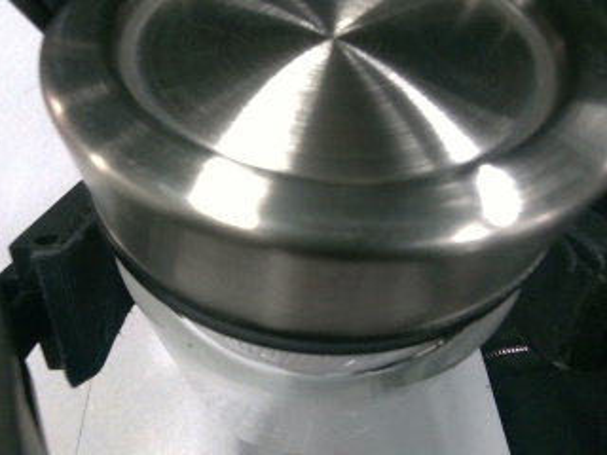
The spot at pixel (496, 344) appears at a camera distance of 23 cm.
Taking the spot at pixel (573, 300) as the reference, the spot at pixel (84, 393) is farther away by 11 cm.
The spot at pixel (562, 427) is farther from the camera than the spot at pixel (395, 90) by 15 cm.
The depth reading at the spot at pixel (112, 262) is 8 cm.
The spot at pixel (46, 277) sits 7 cm from the camera.
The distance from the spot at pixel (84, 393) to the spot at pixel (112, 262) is 14 cm.
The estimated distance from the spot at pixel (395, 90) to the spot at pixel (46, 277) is 7 cm.
